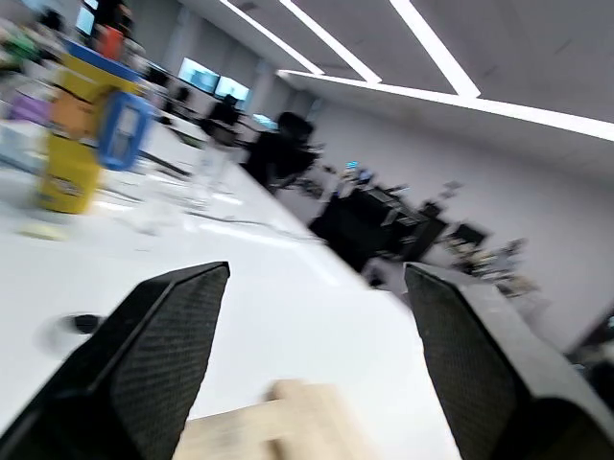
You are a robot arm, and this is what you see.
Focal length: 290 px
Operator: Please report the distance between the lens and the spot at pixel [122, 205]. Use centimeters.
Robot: About 49.1 centimeters.
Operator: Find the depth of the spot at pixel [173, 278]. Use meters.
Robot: About 0.072 meters.
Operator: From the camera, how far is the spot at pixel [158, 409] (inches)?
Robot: About 2.5 inches.
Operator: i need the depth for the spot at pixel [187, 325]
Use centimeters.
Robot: About 7.4 centimeters.
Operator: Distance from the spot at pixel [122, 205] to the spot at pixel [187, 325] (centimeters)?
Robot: About 51.7 centimeters.
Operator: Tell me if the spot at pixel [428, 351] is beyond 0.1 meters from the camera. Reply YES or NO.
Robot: NO.
